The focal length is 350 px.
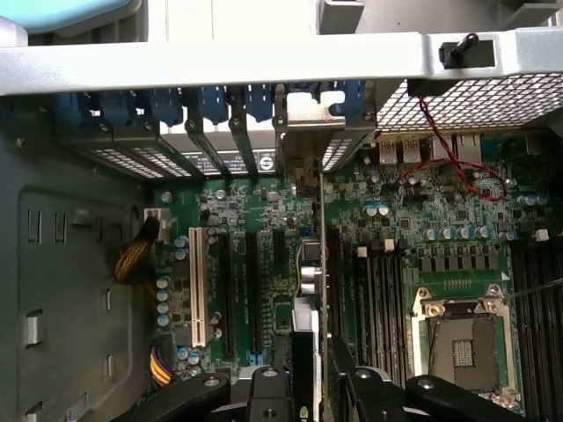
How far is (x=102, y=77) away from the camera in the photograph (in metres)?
0.118

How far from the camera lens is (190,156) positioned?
203 mm

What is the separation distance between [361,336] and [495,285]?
0.111 metres

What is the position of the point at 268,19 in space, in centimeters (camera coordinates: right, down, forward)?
(-1.0, -16.9, 29.7)

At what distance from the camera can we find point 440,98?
0.181 m

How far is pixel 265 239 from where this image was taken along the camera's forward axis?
265mm

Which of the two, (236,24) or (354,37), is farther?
(236,24)

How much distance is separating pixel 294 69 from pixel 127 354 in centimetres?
20.7

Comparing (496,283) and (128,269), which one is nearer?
(128,269)

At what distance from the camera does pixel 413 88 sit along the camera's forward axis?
0.458 feet

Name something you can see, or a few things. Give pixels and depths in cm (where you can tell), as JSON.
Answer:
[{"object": "motherboard", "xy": [413, 219], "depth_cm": 26.8}, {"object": "gpu", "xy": [304, 334]}]

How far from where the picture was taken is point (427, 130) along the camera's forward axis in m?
0.237

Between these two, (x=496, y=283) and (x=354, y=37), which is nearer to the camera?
(x=354, y=37)

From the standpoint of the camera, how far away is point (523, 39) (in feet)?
0.400

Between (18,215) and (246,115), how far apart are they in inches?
4.04

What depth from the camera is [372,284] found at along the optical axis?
26.0 cm

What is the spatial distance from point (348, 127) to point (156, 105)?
0.086 meters

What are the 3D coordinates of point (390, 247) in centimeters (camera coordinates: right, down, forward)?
(7.8, 2.3, 24.7)
